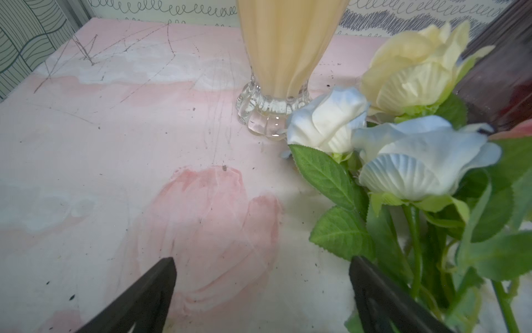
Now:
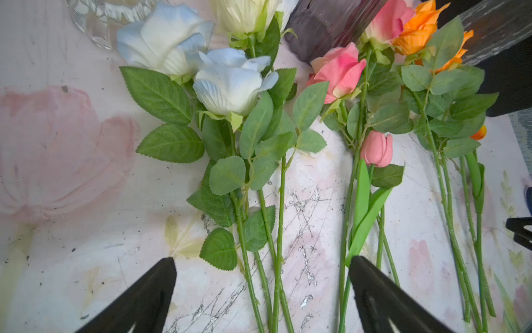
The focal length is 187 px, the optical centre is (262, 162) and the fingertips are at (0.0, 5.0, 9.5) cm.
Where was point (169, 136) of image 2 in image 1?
[340, 222]
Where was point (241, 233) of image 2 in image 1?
out of view
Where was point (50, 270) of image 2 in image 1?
out of view
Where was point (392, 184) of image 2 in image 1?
out of view
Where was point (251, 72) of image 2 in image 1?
[478, 139]
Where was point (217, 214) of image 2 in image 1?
out of view
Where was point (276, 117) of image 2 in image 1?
[502, 209]
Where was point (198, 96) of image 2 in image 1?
[367, 176]
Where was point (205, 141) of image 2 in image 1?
[371, 233]
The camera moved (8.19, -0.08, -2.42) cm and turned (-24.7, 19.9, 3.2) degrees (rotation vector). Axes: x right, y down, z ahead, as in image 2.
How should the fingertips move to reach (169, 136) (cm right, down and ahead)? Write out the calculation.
In image 1: (340, 222)
Lens distortion: small
Without the rotation = (340, 222) rotated by (24.7, -19.9, -3.2) degrees = (269, 135)
Disparity in x = 269 − 169 = 100 px
Pixels from centre = 269 − 262 = 7 px
Depth = (focal length × move right − pixels from centre × move ahead) / disparity = (187 × 8.19 − 7 × (-2.42)) / 100 = (1531.53 − (-16.94)) / 100 = 1548.47 / 100 = 15.5 cm
Right of the camera ≈ -7.8 cm
Down from the camera ≈ -2.0 cm
Offset = (right, down, depth) − fingertips = (-7.8, -2.0, 15.5) − (0.0, 5.0, 9.5) = (-7.8, -7.0, 6.0) cm
Is that point where the fingertips would close? no
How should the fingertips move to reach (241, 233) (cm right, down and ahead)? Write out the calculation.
In image 1: out of view, so can't triangulate
Depth ≈ 18.6 cm
Right of the camera ≈ -2.1 cm
Down from the camera ≈ 6.6 cm
Offset = (right, down, depth) − fingertips = (-2.1, 6.6, 18.6) − (0.0, 5.0, 9.5) = (-2.1, 1.6, 9.1) cm
Is that point where the fingertips would close? no
